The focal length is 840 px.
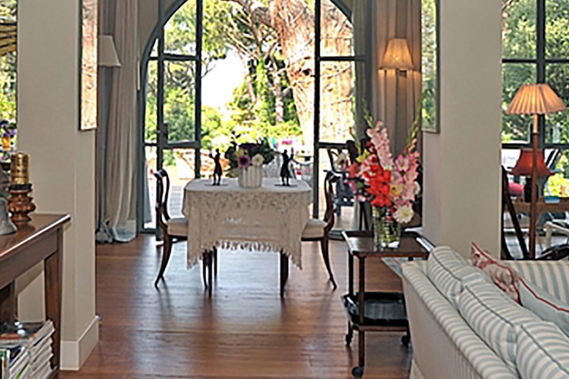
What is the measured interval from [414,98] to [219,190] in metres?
3.10

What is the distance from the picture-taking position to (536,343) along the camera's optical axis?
7.81 ft

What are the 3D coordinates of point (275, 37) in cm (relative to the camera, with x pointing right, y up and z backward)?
(-13, 223, -1218)

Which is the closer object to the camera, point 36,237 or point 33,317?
point 36,237

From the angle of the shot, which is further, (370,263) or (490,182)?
(370,263)

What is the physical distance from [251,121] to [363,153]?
760 centimetres

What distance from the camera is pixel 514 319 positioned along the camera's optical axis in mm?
2607

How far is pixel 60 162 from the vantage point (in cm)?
447

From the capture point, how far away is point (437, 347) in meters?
3.28

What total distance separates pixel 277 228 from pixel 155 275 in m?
1.28

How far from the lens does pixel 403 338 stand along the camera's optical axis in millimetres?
5021

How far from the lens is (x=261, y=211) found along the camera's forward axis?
626 cm

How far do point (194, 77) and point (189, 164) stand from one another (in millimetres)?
1055

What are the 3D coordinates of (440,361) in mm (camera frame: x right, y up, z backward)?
(587, -644, -3242)

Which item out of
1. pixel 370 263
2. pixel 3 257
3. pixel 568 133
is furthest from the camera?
pixel 568 133

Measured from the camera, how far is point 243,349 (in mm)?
4889

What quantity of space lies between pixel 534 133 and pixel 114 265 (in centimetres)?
366

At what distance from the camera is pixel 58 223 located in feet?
12.8

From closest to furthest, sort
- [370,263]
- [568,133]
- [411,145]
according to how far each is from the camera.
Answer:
[411,145] → [370,263] → [568,133]

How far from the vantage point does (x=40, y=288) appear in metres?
4.55

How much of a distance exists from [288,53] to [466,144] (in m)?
7.97

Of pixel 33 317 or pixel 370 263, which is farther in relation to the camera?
pixel 370 263

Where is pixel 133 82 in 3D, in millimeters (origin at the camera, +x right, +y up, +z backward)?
(-1565, 1112, -8557)
